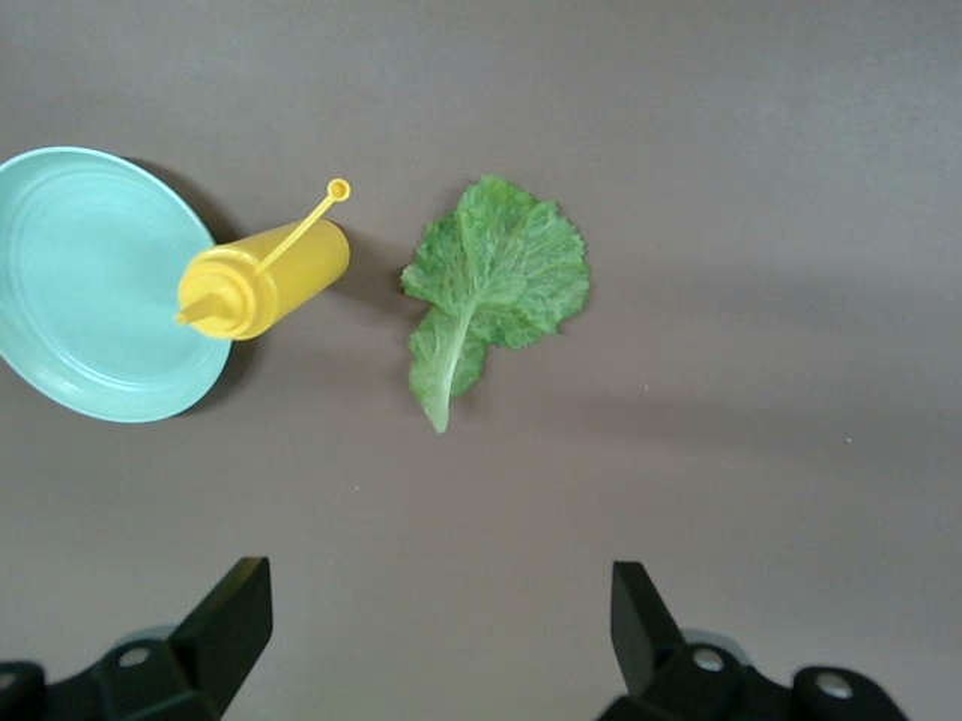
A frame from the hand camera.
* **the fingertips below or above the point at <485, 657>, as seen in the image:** above
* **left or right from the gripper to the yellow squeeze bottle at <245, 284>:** left
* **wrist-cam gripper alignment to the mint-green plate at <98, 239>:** left 10.5 in, then up 4.7 in
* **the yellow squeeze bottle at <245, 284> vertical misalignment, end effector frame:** up 3.3 in
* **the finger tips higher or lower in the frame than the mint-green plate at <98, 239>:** lower
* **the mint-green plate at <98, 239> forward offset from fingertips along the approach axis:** 10.6 in
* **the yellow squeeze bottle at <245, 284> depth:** 10.6 in
